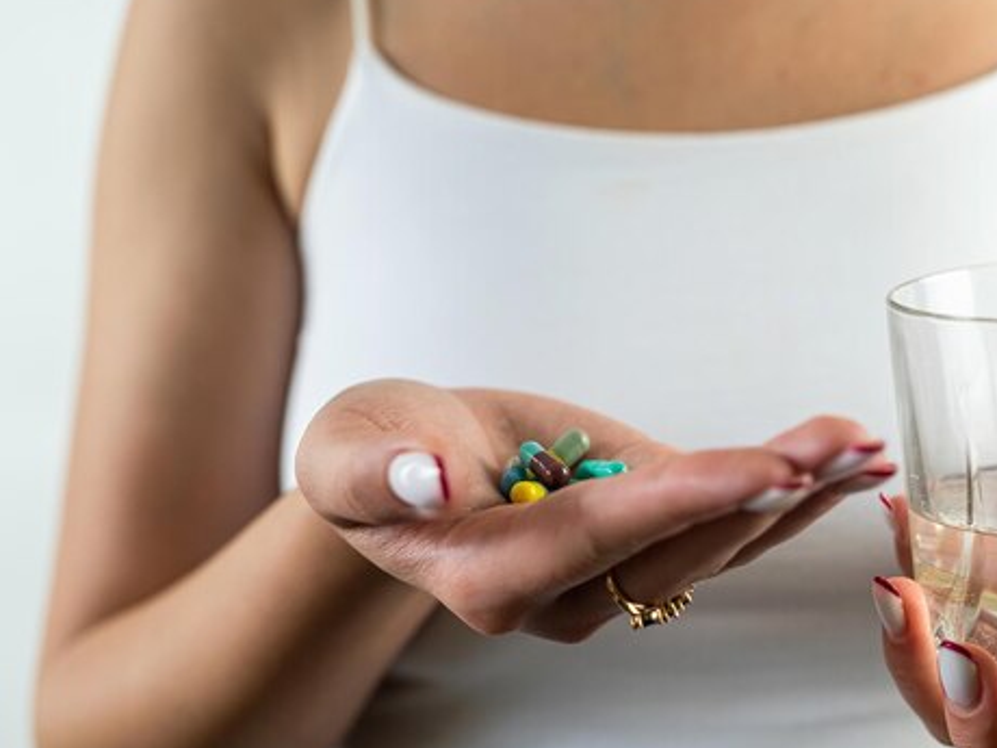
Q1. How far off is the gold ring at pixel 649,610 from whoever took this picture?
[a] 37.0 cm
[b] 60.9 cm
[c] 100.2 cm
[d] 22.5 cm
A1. [b]

